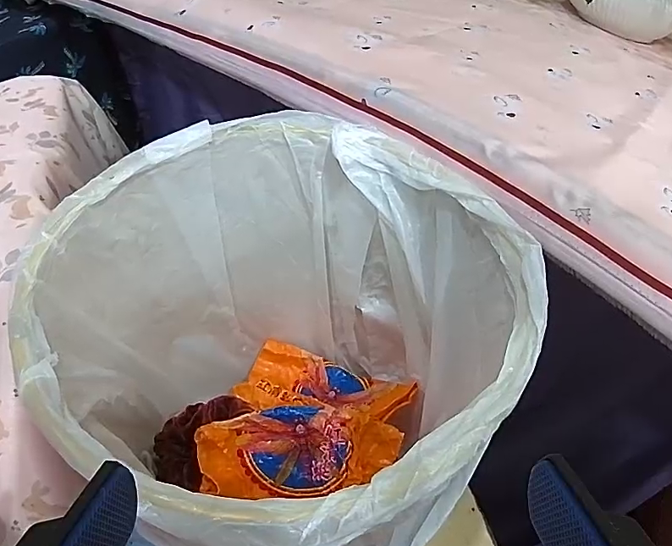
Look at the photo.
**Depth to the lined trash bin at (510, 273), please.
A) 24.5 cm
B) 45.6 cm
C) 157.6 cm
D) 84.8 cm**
A

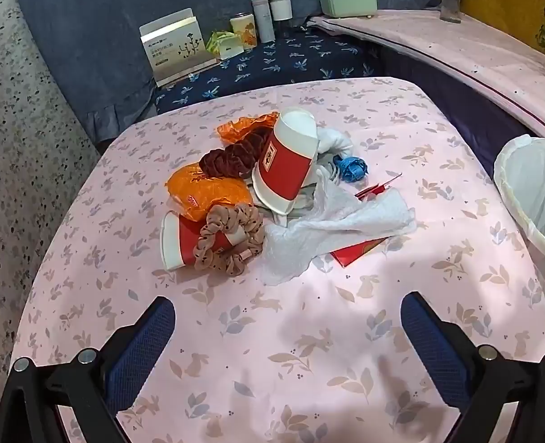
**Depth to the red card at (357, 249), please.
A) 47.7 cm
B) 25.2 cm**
B

